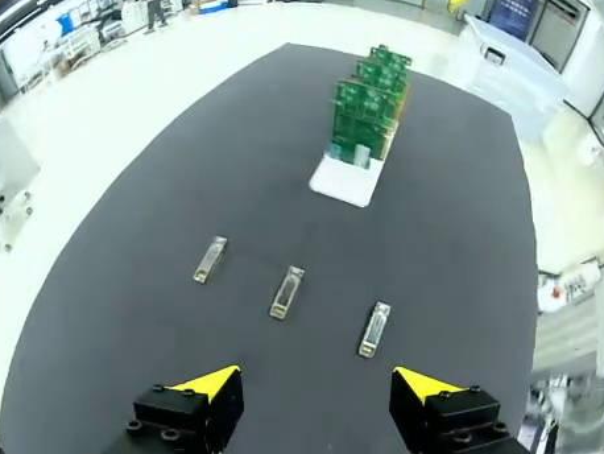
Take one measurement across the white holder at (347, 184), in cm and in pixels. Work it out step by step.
Real size ≈ 8.3 cm
Opposite edges: (318, 165), (374, 185)
Size in pixels = sqrt((374 - 318)^2 + (185 - 165)^2) = 59 px
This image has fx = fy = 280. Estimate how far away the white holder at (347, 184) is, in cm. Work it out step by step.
Depth = focal length * real size / size in pixels = 280 * 8.3 / 59 = 39.4 cm
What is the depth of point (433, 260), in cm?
32.6
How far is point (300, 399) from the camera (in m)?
0.246
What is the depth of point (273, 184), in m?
0.360
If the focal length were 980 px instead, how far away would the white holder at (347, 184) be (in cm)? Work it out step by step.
Depth = focal length * real size / size in pixels = 980 * 8.3 / 59 = 137.9 cm
